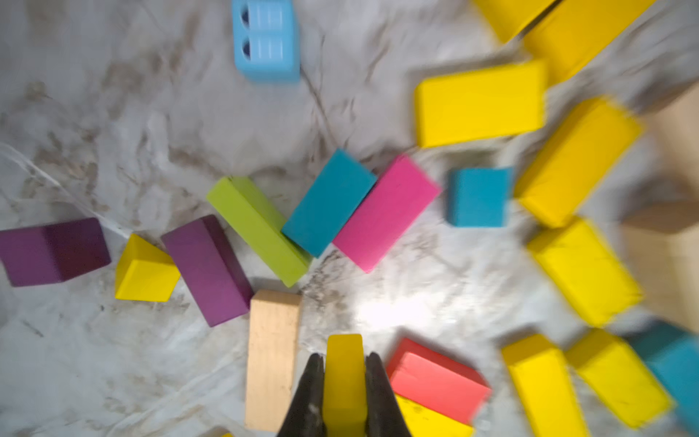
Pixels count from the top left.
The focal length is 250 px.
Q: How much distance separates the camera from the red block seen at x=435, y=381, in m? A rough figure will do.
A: Roughly 0.15 m.
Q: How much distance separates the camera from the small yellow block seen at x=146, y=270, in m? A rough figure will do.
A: The small yellow block seen at x=146, y=270 sits about 0.14 m away.
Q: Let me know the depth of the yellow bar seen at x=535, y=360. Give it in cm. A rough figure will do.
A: It's roughly 15 cm from the lens.
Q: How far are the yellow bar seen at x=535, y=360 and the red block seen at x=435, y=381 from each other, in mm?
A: Around 62 mm.
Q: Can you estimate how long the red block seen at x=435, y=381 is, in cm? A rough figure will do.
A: About 6 cm.
